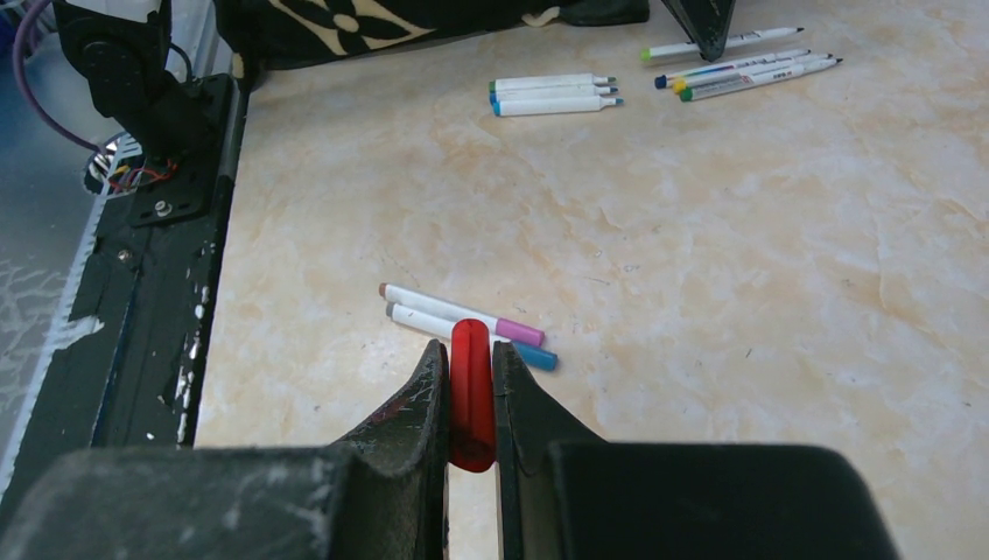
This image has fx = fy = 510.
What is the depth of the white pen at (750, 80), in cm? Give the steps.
Real size ~ 13.7 cm
Edges: (680, 96), (841, 60)
Size in pixels = sqrt((841 - 680)**2 + (96 - 60)**2) = 165 px
Distance from the camera = focal length * real size / size in pixels = 510 * 13.7 / 165 = 42.3 cm
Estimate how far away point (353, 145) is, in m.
0.458
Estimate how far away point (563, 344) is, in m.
0.326
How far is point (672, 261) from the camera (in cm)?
34.5
